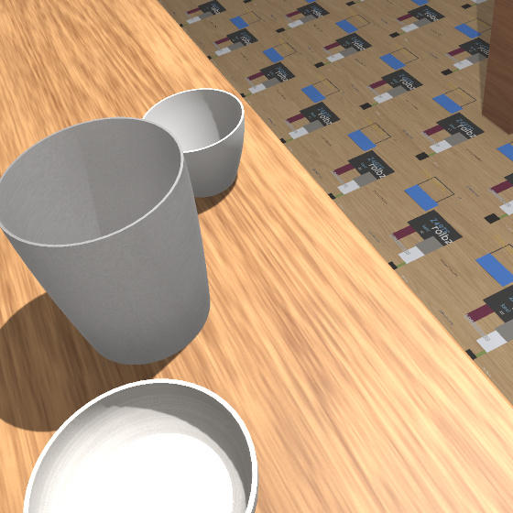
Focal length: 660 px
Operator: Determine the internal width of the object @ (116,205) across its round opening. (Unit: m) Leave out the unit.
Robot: 0.08
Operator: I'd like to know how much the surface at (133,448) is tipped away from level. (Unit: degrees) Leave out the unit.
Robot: 0
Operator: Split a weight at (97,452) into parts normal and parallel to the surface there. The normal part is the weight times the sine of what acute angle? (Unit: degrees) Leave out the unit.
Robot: 45
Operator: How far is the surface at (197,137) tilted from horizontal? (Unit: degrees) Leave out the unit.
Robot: 71
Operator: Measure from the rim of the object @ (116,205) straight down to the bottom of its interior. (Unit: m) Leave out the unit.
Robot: 0.09
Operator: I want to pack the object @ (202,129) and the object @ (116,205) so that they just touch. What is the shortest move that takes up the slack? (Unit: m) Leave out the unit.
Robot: 0.04
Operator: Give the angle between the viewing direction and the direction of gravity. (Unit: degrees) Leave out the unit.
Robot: 44
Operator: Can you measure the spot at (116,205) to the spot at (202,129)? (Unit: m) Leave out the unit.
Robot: 0.10
